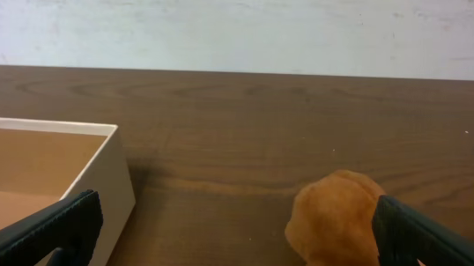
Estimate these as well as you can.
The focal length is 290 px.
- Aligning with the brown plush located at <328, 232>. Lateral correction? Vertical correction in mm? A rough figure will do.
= 69 to the right, 95 down
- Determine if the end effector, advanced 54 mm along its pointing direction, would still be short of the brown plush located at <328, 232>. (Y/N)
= Y
